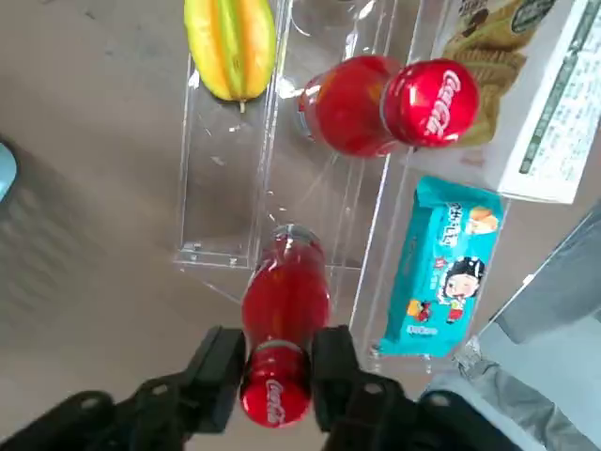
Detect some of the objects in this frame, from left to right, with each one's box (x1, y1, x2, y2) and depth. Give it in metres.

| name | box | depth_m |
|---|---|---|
| light blue plastic object | [0, 144, 17, 201] | 0.320 |
| clear plastic tray | [177, 0, 449, 377] | 0.372 |
| blue snack package | [379, 177, 502, 357] | 0.212 |
| white cookie box | [411, 0, 601, 203] | 0.137 |

